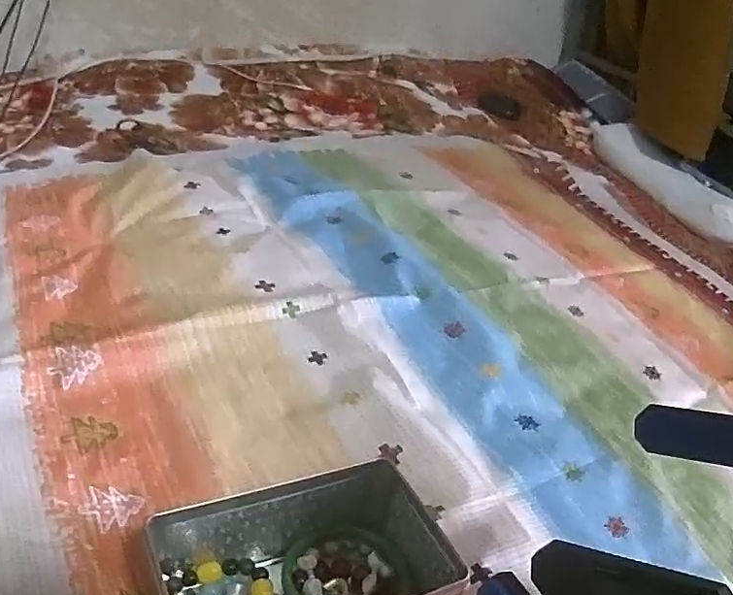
As seen in the photo, which lies farther from the camera: the point at (513,535) or the point at (262,181)?
Options: the point at (513,535) | the point at (262,181)
the point at (262,181)
How far does the camera sit from the point at (234,502)?
Options: 0.186 meters | 0.287 meters | 0.120 meters | 0.443 meters
0.287 meters
The point at (559,12) closer than 0.86 meters to the lens?
Options: Yes | No
No
